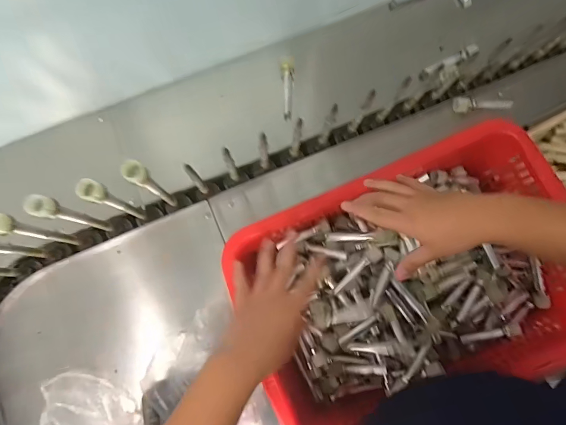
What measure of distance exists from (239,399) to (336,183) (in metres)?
0.429

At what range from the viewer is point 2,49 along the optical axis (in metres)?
0.945

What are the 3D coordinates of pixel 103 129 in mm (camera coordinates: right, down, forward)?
(-366, -169, 756)

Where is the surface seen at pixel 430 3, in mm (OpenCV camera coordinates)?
(258, -366, 648)

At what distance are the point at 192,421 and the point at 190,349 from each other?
181 mm

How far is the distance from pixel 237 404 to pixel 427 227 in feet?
0.879

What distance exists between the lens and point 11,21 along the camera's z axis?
3.054ft

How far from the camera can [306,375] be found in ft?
2.062

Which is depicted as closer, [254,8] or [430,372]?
[430,372]

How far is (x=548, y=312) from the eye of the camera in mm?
625

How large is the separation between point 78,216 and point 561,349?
0.776m

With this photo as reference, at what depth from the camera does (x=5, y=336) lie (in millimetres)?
553

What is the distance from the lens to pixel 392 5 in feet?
2.172

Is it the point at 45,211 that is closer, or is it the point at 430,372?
the point at 45,211

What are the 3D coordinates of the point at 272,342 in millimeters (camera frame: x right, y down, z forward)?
(-11, 135, 384)

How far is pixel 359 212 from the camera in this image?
441 millimetres

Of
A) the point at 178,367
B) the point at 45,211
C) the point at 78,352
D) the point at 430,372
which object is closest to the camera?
the point at 45,211

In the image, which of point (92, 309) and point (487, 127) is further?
point (92, 309)

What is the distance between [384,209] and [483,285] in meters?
0.286

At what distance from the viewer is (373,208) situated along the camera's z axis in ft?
1.432

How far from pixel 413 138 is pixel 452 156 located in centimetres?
7.5

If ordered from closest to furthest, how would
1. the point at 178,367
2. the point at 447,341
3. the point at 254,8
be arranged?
1. the point at 178,367
2. the point at 447,341
3. the point at 254,8

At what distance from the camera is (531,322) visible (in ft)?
2.084
